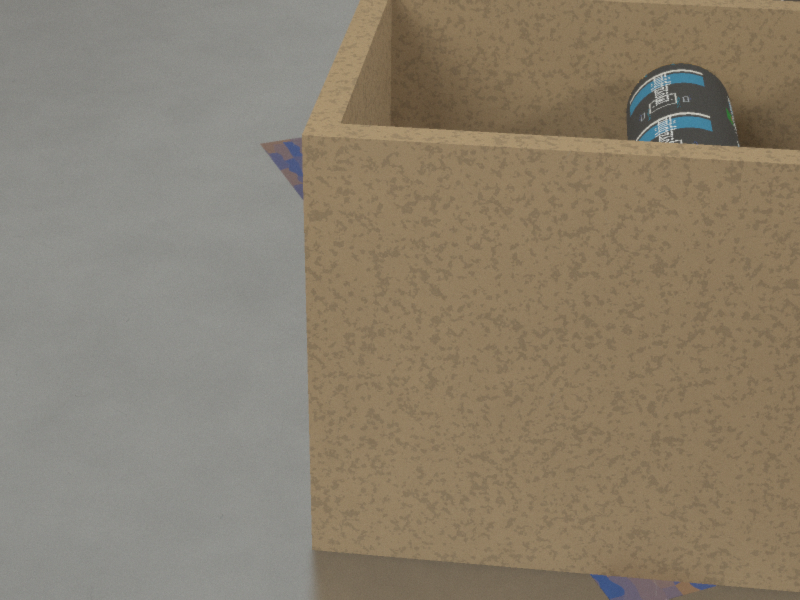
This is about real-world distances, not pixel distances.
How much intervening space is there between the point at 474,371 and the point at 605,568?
0.410 feet

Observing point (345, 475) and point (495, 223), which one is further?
point (345, 475)

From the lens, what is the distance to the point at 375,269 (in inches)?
26.01

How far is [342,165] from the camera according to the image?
2.092 feet

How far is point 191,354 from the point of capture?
0.897m

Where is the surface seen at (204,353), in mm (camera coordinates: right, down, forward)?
(-115, 31, 898)

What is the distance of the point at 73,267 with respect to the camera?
38.80 inches

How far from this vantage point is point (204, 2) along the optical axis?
1.426 m

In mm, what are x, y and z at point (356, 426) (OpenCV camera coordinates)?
(-20, 58, 704)

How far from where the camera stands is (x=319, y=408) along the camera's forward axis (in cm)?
70.1

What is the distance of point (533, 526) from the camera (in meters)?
0.720

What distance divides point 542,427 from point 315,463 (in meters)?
0.109

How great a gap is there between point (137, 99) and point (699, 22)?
1.886 ft

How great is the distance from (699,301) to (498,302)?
3.37 inches

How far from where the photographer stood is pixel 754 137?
2.649 feet

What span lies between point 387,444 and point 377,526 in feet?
0.160

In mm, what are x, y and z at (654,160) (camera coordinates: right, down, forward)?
(103, -57, 620)

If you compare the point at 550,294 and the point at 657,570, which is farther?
the point at 657,570

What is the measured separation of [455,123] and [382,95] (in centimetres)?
5.7

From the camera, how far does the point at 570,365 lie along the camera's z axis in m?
0.673
